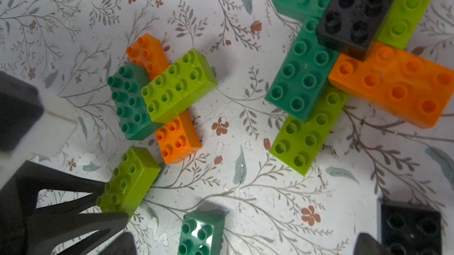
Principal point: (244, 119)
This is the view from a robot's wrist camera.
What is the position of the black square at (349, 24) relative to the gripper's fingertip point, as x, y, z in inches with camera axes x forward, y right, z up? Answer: (1.7, 2.4, 3.9)
